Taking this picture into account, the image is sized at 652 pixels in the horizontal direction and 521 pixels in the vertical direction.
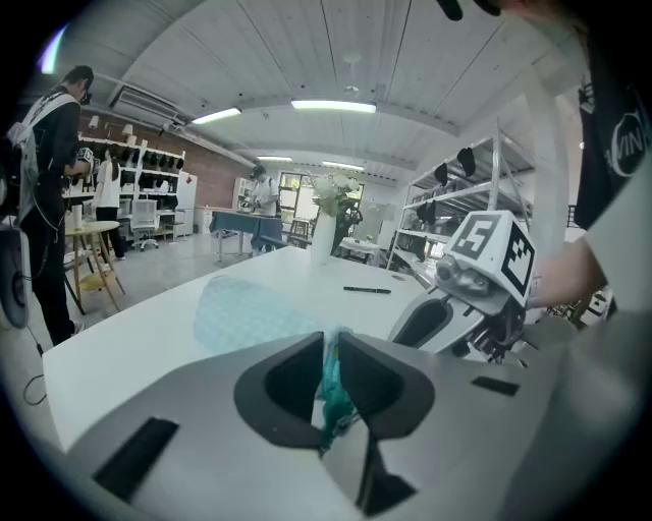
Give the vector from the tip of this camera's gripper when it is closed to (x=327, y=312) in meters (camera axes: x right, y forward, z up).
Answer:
(-0.012, 0.170, -0.049)

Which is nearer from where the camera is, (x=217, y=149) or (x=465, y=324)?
(x=465, y=324)

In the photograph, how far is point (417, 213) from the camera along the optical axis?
68.15 inches

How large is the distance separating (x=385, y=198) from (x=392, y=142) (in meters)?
2.309

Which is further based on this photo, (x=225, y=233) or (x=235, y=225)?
(x=225, y=233)

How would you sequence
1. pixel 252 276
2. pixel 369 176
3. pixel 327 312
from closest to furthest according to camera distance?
pixel 327 312, pixel 252 276, pixel 369 176

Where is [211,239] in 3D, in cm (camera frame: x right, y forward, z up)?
(-283.6, 315.6, 46.0)

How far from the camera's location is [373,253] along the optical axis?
2.260m

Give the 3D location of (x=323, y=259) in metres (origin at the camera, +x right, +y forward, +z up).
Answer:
(-0.022, 0.545, -0.004)

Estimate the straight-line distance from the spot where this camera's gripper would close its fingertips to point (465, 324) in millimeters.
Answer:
114

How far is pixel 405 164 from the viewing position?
11.388 ft

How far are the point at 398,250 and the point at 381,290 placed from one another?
239.8cm

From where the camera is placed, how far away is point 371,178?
4.808 m

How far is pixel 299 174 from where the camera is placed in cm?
438.0

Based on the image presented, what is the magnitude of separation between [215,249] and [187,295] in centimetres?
309.1

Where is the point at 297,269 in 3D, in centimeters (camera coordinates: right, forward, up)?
(-9.6, 46.2, -3.2)

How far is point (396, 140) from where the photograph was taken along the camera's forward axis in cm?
265.6

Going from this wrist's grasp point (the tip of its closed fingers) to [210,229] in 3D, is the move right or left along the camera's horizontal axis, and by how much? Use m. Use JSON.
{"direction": "left", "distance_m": 1.775}

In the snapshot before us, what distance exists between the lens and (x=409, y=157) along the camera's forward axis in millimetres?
3199

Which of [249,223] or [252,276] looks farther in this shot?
[249,223]

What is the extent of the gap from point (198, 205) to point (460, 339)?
5157 millimetres

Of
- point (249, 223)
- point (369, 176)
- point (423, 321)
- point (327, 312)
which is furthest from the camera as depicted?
point (369, 176)

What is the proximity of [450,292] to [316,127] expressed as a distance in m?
3.926

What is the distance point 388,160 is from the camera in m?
3.506

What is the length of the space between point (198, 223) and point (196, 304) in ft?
15.563

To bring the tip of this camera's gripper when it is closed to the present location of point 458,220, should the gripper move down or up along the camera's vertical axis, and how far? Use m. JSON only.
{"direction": "up", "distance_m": 0.423}

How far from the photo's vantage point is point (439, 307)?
152 millimetres
